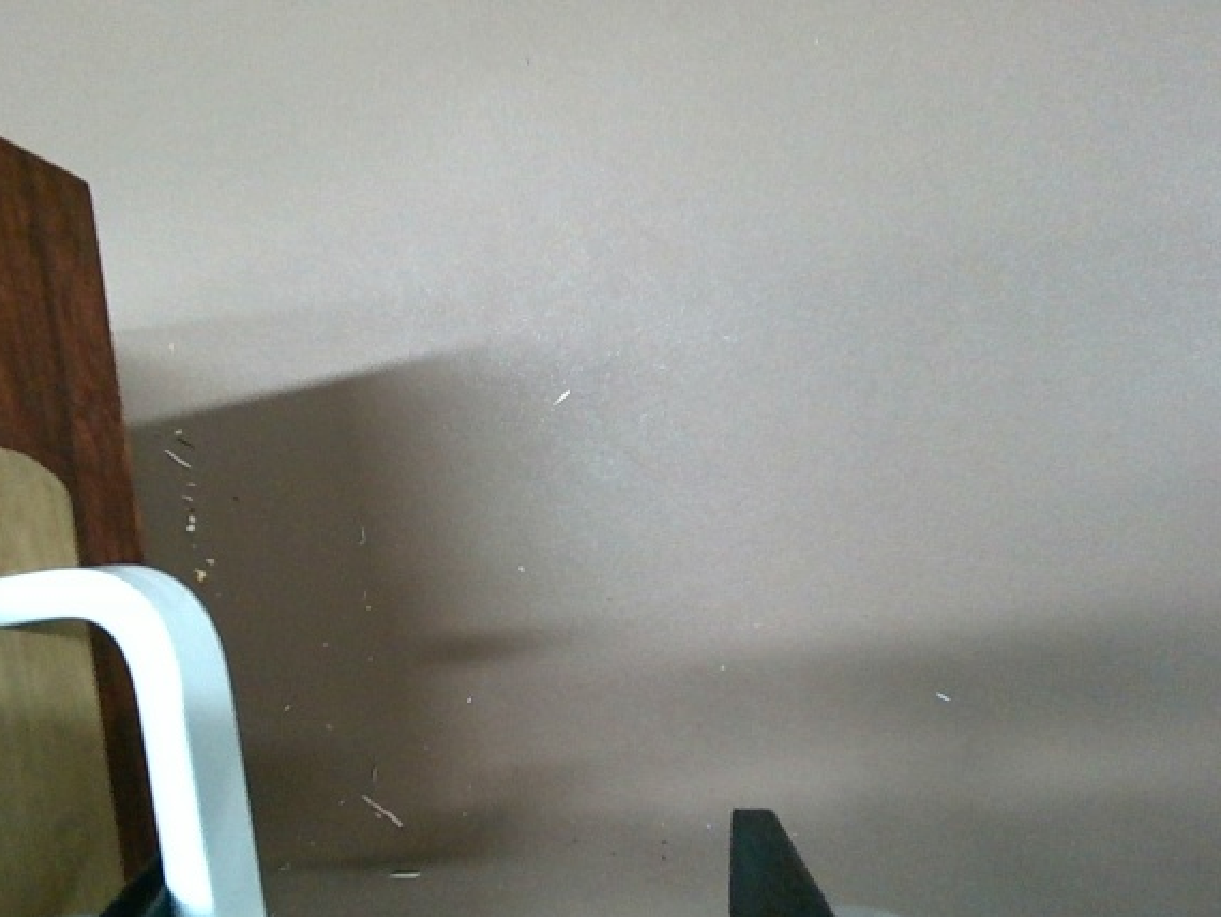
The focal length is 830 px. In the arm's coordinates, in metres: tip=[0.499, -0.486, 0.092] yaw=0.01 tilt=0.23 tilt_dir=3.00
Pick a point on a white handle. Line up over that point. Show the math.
White handle: pixel (161, 626)
Where the gripper would land: (584, 699)
Error right in the picture ≈ -0.033 m
Error up in the picture ≈ 0.050 m
Picture right, in the arm's axes = (cos(yaw), sin(yaw)) = (cos(0.01), sin(0.01)) = (1.000, 0.010)
Picture up, in the arm's axes = (-sin(yaw), cos(yaw)) = (-0.010, 1.000)
Move = error right × picture right + error up × picture up = -0.033 × (1.000, 0.010) + 0.050 × (-0.010, 1.000) = (-0.034, 0.050) m
Goal = tip + move = (0.499, -0.486) + (-0.034, 0.050) = (0.465, -0.436) m
Length of the move = √((-0.034)² + 0.050²) = 0.060 m
Lined up before the move (within 0.02 m)? 0.060 ≥ 0.02, so no
